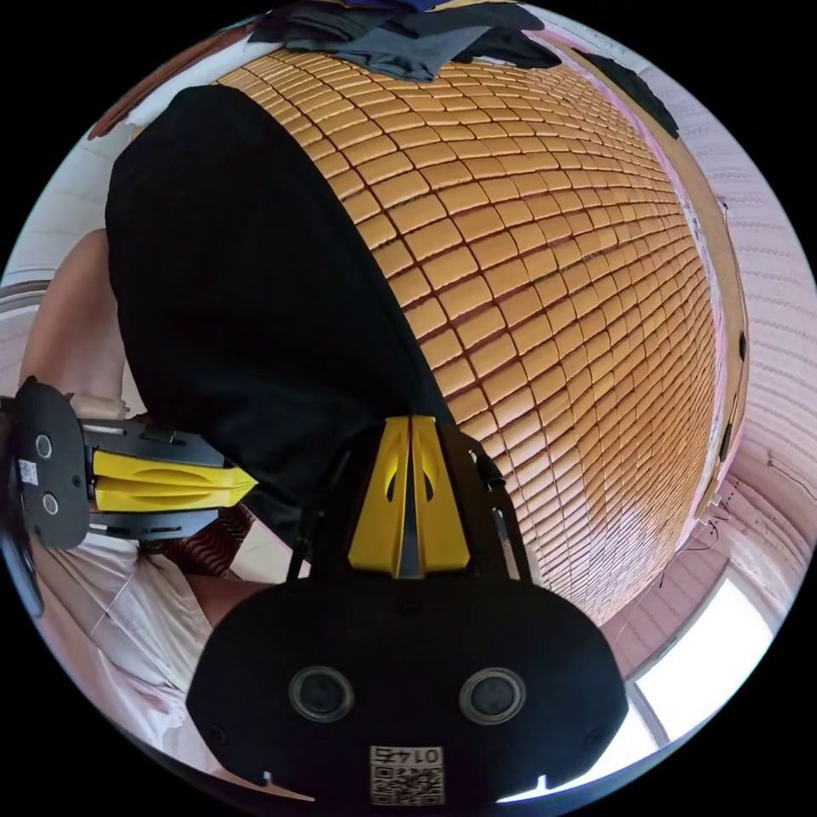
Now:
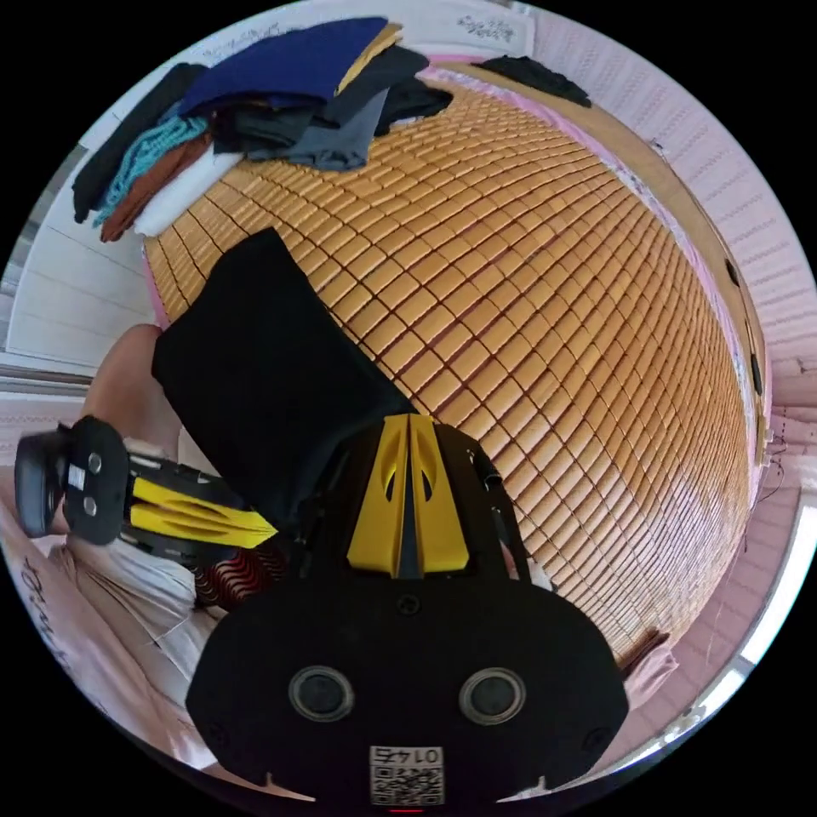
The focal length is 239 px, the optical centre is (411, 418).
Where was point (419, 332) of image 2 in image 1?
[445, 302]
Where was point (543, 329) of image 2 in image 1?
[575, 342]
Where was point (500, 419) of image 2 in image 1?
[502, 428]
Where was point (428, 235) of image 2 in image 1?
[488, 183]
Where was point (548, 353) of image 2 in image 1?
[571, 370]
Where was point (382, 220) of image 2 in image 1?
[435, 145]
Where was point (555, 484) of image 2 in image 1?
[529, 499]
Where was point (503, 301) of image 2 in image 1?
[548, 296]
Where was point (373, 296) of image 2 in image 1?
[398, 235]
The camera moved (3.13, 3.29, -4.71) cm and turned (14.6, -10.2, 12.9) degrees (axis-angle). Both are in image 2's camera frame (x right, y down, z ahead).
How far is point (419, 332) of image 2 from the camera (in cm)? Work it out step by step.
Match in image 1: (445, 302)
Lens distortion: too large to triangulate
Depth ≈ 21.7 cm
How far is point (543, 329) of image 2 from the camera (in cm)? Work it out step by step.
Match in image 1: (575, 342)
Lens distortion: too large to triangulate
Depth ≈ 22.2 cm
